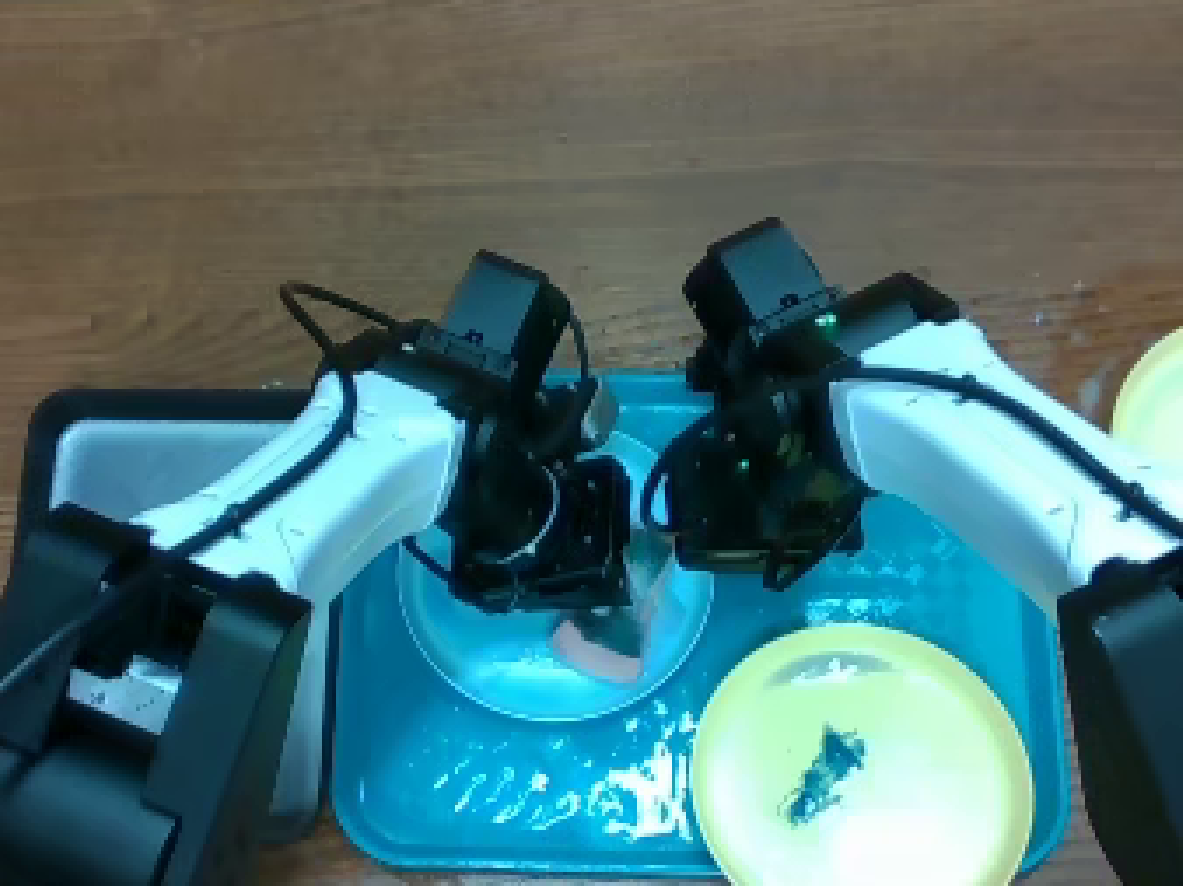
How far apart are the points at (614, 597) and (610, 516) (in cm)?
8.1
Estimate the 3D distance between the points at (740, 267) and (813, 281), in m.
0.035
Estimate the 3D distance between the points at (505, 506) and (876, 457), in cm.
20.8
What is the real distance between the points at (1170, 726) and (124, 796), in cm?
32.3
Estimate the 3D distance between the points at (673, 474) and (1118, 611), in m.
0.368
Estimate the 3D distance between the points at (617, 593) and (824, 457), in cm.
22.7
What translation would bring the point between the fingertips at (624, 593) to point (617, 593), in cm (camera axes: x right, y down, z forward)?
-0.5, -0.1, -2.4
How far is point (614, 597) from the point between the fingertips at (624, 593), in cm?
3.2
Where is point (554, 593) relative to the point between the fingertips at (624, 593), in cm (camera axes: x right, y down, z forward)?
-4.1, -0.3, -7.3
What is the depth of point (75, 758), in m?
0.508
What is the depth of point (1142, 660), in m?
0.481
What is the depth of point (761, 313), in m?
0.738
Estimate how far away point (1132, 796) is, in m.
0.507
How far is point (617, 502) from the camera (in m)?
0.818
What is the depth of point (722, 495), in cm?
82.9
